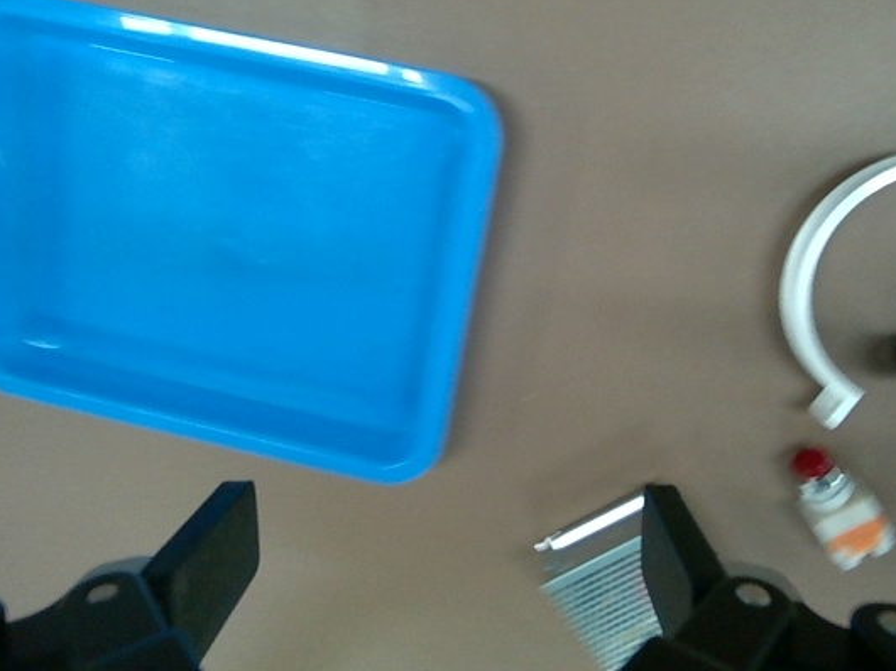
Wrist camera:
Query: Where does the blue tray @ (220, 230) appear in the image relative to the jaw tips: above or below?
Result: In the image, the blue tray @ (220, 230) is above the jaw tips.
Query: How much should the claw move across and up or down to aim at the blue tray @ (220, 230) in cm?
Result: Just 16.7 centimeters to the left and 6.6 centimeters up.
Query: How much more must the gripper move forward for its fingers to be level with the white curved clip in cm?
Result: Close to 23.0 centimeters.
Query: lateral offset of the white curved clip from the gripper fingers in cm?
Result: 22.3 centimeters to the right.
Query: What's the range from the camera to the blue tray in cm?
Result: Close to 42.8 centimeters.
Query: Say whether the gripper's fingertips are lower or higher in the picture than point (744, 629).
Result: The gripper's fingertips are higher in the picture.
